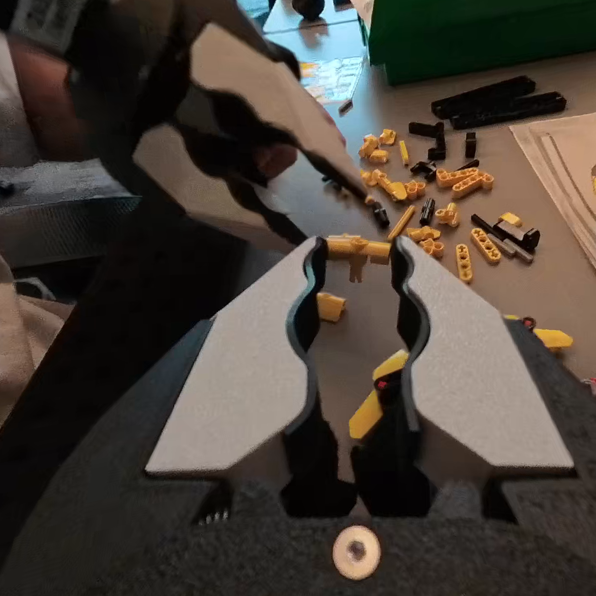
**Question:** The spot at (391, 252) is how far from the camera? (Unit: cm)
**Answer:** 13.8

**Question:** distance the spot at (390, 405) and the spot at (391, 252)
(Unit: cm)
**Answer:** 8.5

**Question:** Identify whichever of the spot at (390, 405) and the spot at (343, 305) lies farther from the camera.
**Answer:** spot at (343, 305)

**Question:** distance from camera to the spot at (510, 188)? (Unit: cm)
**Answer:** 27.5

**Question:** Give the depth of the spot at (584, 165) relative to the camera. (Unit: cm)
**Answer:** 26.6

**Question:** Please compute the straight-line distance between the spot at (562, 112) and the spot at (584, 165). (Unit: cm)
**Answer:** 8.8

